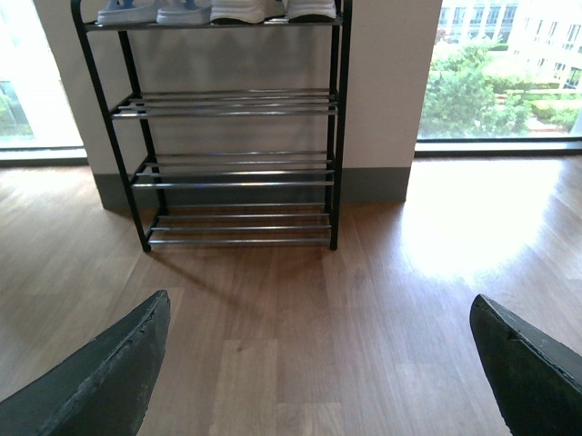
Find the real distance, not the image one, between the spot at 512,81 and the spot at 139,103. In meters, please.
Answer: Around 1.339 m.
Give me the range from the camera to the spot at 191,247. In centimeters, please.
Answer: Roughly 99.2 cm from the viewpoint.
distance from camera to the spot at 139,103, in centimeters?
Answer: Its depth is about 91.5 cm.
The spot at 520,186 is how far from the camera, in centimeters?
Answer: That's 127.4 cm.
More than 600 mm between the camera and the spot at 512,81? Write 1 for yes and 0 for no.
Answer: 1
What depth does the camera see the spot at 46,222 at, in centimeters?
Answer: 111.1 cm from the camera.
